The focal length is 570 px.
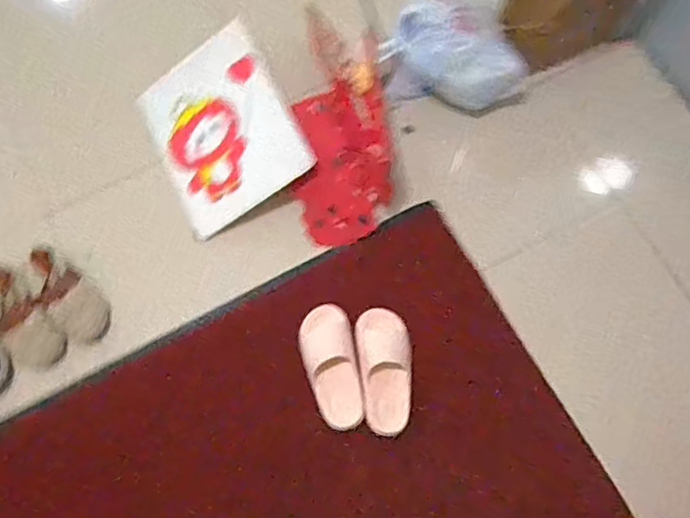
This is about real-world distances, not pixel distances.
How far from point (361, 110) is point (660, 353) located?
2.912ft

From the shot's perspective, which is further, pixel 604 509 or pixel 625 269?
pixel 625 269

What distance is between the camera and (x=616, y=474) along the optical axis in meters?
1.355

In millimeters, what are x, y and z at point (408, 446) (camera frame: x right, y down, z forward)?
(125, 375, 1160)

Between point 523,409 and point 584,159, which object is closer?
point 523,409

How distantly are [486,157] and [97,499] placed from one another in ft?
3.769

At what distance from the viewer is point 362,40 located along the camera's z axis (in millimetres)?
1376

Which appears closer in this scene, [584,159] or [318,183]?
[318,183]

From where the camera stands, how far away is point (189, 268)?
124.7 cm

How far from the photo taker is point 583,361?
1445mm

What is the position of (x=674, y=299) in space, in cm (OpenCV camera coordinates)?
(74.4, 9.3, 134.7)

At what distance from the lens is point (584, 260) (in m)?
1.444

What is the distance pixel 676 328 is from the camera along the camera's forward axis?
1.344 metres

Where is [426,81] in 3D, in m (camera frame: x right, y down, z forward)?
(0.185, -0.406, 1.326)

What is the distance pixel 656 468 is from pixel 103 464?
47.34 inches

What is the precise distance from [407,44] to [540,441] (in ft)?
2.925

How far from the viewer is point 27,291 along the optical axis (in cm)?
115.8

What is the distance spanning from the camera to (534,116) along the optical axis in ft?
4.512

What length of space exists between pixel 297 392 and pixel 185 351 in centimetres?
26.3

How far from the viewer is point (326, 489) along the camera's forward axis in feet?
3.706

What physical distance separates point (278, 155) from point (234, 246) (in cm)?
22.5
